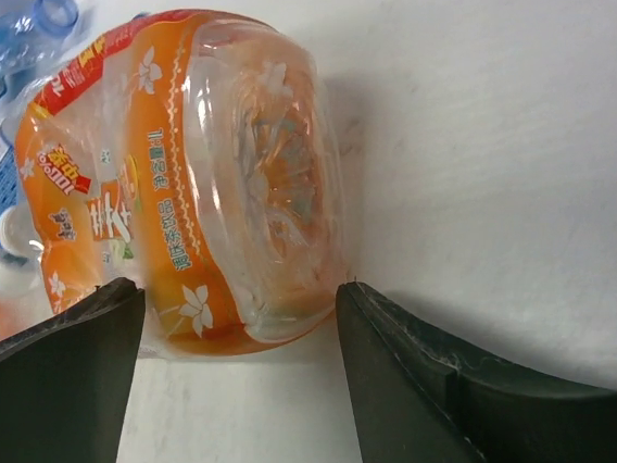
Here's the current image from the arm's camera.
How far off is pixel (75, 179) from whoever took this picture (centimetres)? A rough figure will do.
I'd say 15 cm.

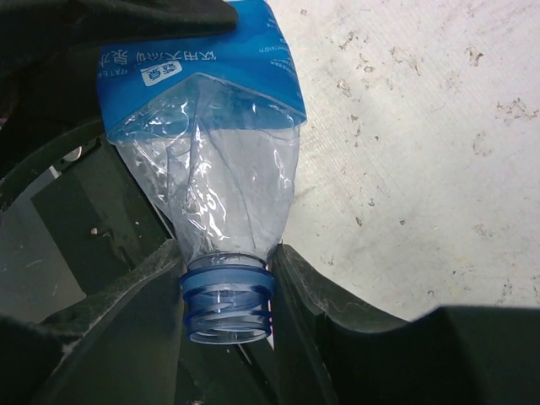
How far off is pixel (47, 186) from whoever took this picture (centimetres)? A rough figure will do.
I'd say 45 cm.

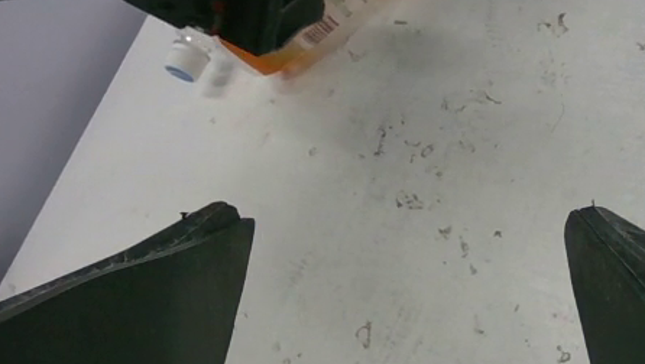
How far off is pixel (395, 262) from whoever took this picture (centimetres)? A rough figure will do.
I'd say 36 cm.

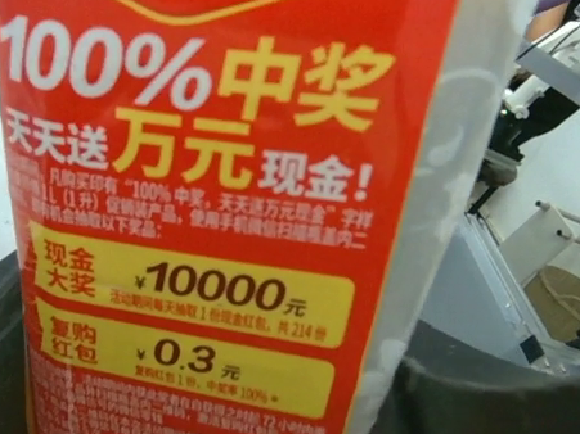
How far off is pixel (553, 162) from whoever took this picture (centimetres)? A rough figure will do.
I'd say 267 cm.

